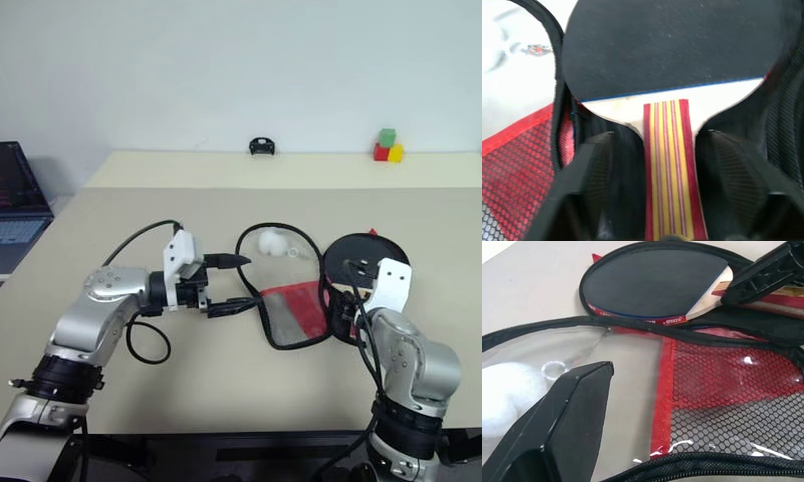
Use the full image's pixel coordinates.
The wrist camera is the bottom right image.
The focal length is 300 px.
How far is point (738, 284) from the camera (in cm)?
25.5
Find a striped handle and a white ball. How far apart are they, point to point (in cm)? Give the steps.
Striped handle: at (794, 302), depth ≈ 25.7 cm
White ball: at (487, 390), depth ≈ 19.2 cm
Difference in the image plane ≈ 23.2 cm
Depth difference = 25.7 − 19.2 = 6.5 cm
Distance = √(difference in the image plane² + depth difference²) = √(23.2² + 6.5²) = 24.1 cm
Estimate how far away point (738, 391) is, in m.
0.211
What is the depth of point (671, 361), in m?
0.229
